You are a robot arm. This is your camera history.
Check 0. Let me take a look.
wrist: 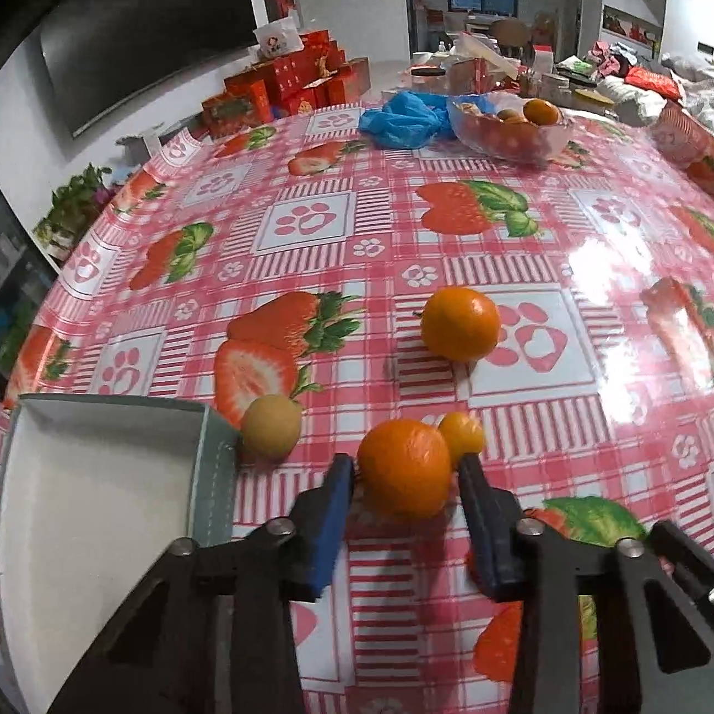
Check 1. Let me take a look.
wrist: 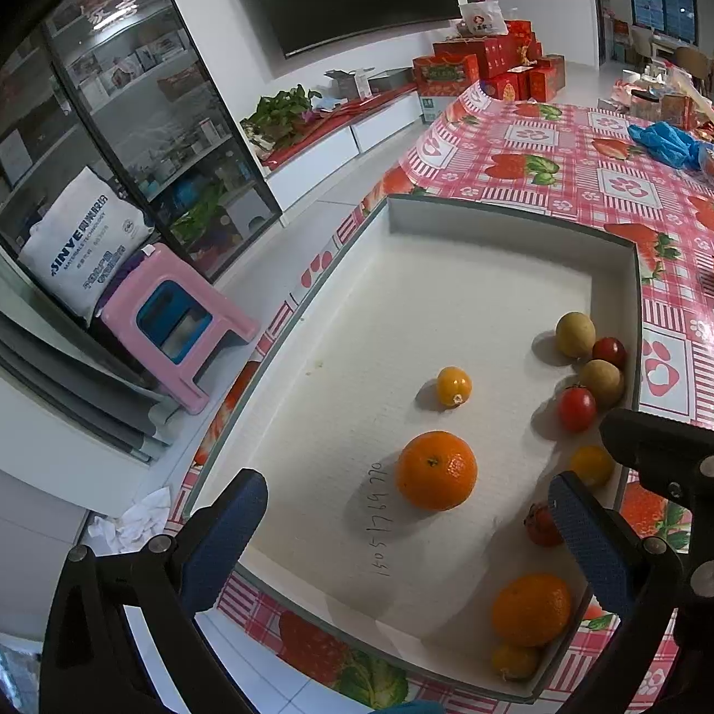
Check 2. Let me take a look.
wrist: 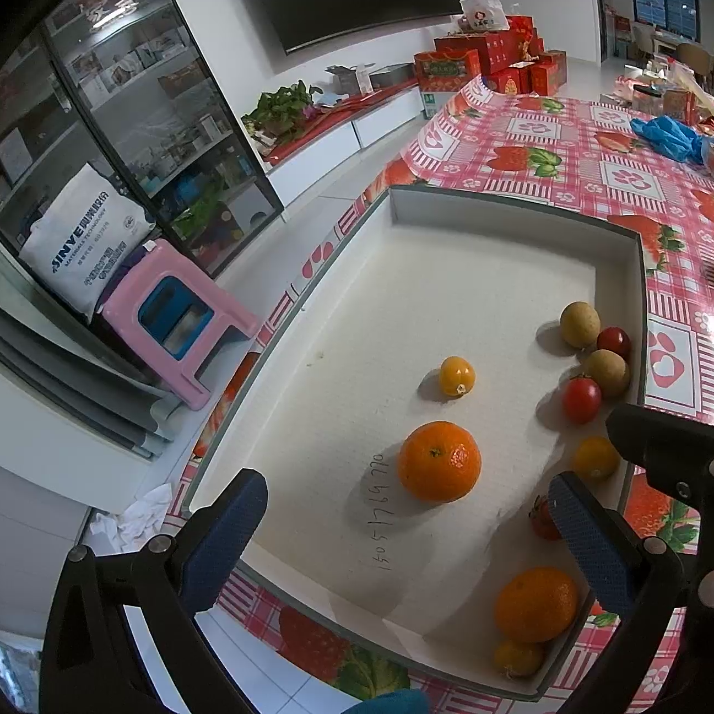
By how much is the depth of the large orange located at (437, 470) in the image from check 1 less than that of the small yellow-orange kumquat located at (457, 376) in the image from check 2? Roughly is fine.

35 mm.

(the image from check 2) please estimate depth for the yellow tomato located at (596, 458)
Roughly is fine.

146 mm.

